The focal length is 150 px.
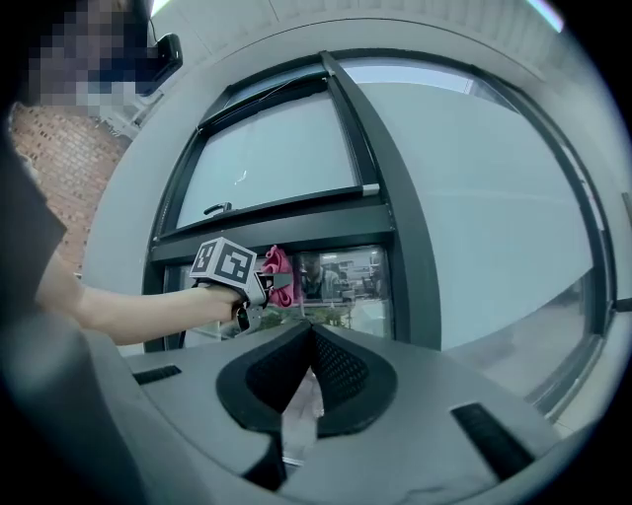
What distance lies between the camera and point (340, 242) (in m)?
0.308

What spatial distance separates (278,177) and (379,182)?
311mm

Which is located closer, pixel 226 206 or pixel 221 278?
pixel 221 278

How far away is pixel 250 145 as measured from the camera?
53.6 centimetres

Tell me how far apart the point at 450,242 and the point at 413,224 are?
12.7 cm

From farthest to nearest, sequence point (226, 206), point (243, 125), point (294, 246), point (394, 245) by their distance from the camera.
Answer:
point (243, 125), point (226, 206), point (294, 246), point (394, 245)

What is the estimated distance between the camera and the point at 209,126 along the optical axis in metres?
0.614

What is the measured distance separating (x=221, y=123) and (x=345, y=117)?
0.747m

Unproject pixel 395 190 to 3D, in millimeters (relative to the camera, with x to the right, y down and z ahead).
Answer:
(157, -112, 248)

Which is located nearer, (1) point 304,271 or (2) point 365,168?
(2) point 365,168

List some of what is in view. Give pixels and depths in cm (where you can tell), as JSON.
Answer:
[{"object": "glass", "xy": [347, 280]}, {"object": "cloth", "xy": [276, 268], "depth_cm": 32.8}]

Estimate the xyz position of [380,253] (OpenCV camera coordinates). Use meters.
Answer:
(0.165, 0.009, 0.339)

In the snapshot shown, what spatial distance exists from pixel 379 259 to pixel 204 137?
1.132 metres

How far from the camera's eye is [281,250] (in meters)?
0.337

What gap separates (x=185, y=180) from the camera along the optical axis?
0.581 meters

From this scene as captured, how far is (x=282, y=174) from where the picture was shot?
44.2 cm

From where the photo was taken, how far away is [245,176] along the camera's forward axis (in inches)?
19.29

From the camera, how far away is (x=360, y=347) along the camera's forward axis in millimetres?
66
